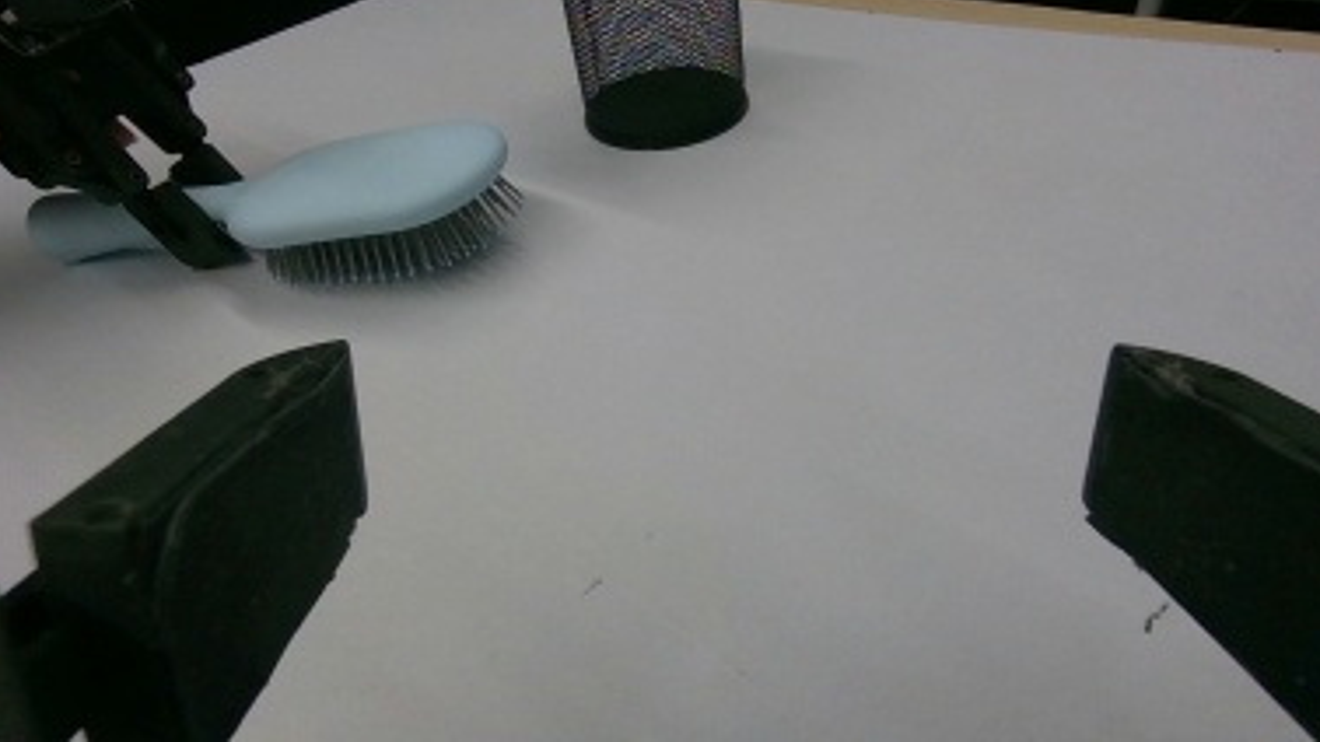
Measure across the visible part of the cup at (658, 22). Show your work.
Real size ≈ 7.4 cm
Edges: (569, 29), (736, 17)
Size in pixels = √((736 − 569)² + (29 − 17)²) = 167 px
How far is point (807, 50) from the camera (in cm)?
42.5
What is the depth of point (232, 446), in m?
0.064
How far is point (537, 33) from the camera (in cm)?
50.7
